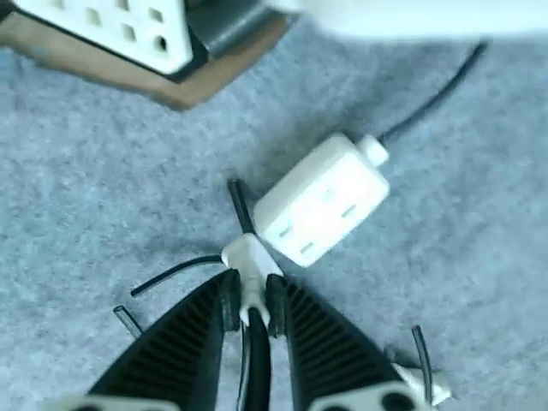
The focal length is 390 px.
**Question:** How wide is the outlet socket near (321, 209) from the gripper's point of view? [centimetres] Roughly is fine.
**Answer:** 3 cm

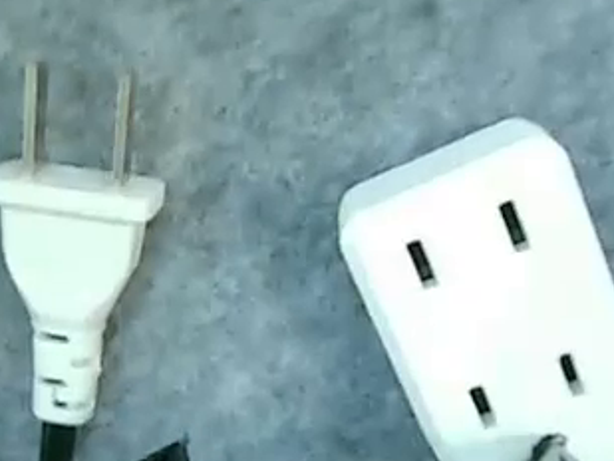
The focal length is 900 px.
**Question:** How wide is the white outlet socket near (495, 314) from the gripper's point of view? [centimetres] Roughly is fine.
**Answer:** 3 cm

